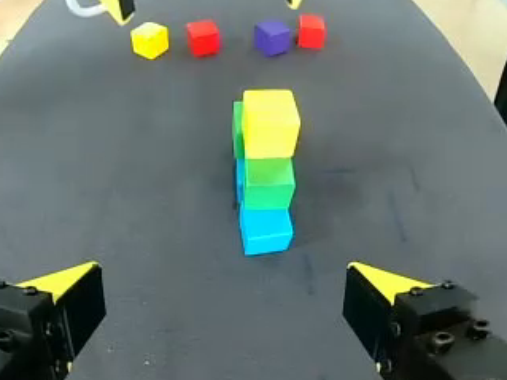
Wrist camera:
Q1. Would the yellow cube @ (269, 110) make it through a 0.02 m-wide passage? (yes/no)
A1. no

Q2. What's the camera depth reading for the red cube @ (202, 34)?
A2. Its depth is about 0.357 m.

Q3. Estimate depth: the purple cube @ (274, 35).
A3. Estimated at 0.356 m.

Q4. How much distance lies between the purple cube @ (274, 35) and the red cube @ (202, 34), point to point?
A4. About 0.079 m apart.

